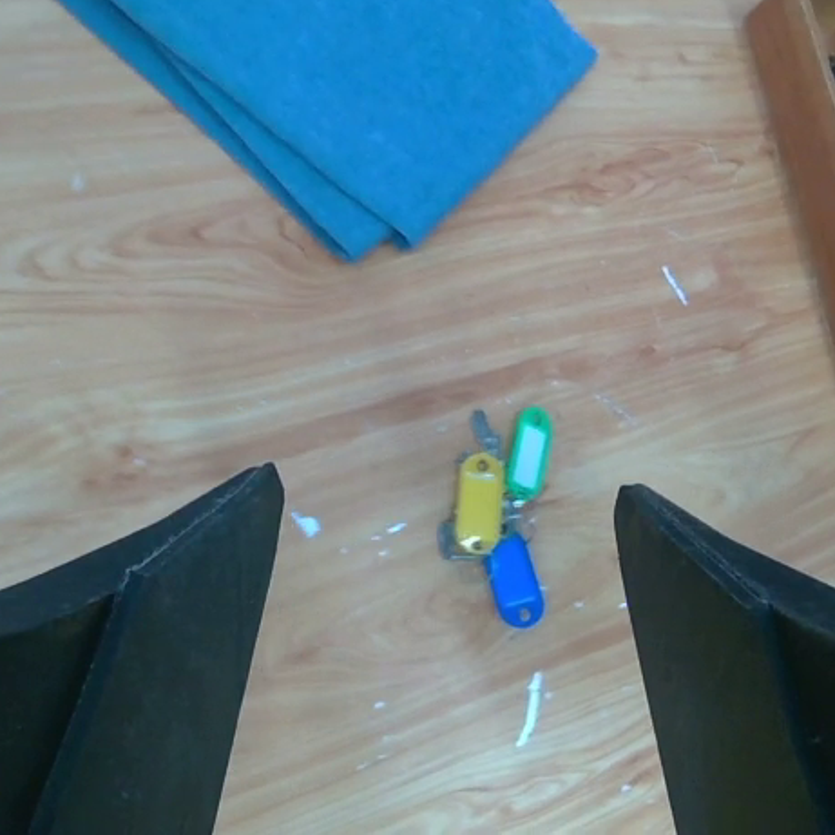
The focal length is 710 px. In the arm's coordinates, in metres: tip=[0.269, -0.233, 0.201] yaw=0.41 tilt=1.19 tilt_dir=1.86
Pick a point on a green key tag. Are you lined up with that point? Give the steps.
Green key tag: pixel (531, 450)
Where the gripper would land, going straight down: (327, 564)
Error right in the image ≈ 0.097 m
Error up in the image ≈ 0.060 m
Image right, in the arm's axes = (cos(yaw), sin(yaw)) = (cos(0.41), sin(0.41)) = (0.917, 0.399)
Image up, in the arm's axes = (-sin(yaw), cos(yaw)) = (-0.399, 0.917)
Move = error right × image right + error up × image up = 0.097 × (0.917, 0.399) + 0.060 × (-0.399, 0.917) = (0.065, 0.094) m
Target = tip + move = (0.269, -0.233) + (0.065, 0.094) = (0.334, -0.139) m
Distance to move = √(0.065² + 0.094²) = 0.114 m
Lined up (within 0.02 m)? 0.114 ≥ 0.02, so no
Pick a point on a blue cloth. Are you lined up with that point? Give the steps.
Blue cloth: pixel (370, 91)
Where the gripper would land, going straight down: (327, 564)
Error right in the image ≈ 0.001 m
Error up in the image ≈ 0.240 m
Image right, in the arm's axes = (cos(yaw), sin(yaw)) = (cos(0.41), sin(0.41)) = (0.917, 0.399)
Image up, in the arm's axes = (-sin(yaw), cos(yaw)) = (-0.399, 0.917)
Move = error right × image right + error up × image up = 0.001 × (0.917, 0.399) + 0.240 × (-0.399, 0.917) = (-0.095, 0.220) m
Target = tip + move = (0.269, -0.233) + (-0.095, 0.220) = (0.174, -0.013) m
Distance to move = √((-0.095)² + 0.220²) = 0.240 m
Lined up (within 0.02 m)? 0.240 ≥ 0.02, so no
